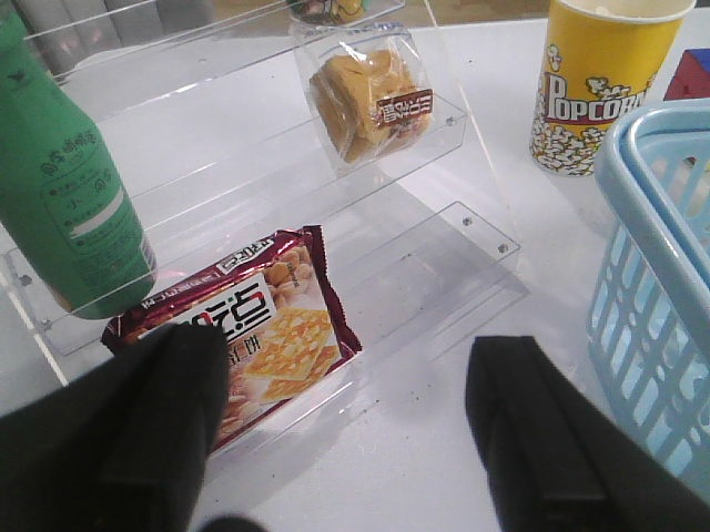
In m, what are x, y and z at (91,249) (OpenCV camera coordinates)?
(-0.149, 0.005, 0.309)

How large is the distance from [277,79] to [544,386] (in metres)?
0.711

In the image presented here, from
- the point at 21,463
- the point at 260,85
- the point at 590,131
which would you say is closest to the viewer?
the point at 21,463

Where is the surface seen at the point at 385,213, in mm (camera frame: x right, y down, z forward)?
(30, -29, 555)

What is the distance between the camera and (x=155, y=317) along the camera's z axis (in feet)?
1.038

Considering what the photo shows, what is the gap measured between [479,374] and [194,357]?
53 mm

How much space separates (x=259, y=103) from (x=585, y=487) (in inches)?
27.02

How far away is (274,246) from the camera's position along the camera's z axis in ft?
1.163

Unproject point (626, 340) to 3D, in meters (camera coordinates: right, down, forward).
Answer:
(0.177, 0.065, 0.359)

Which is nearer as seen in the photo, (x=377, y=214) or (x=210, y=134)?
(x=377, y=214)

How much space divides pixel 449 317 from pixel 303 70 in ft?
0.765

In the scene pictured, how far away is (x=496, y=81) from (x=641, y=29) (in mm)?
276

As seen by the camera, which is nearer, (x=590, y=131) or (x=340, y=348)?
(x=340, y=348)

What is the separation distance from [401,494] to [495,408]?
308 mm

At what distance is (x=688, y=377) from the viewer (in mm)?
289

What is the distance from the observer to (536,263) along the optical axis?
49.9cm

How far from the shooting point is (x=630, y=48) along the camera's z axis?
46.0 centimetres

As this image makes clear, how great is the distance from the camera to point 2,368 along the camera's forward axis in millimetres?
446

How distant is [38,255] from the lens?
0.305m

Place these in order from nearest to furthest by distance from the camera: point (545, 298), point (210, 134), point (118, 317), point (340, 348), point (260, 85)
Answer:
1. point (118, 317)
2. point (340, 348)
3. point (545, 298)
4. point (210, 134)
5. point (260, 85)

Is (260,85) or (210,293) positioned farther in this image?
(260,85)

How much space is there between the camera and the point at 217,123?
0.679 metres

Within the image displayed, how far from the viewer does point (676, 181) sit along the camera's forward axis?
363mm
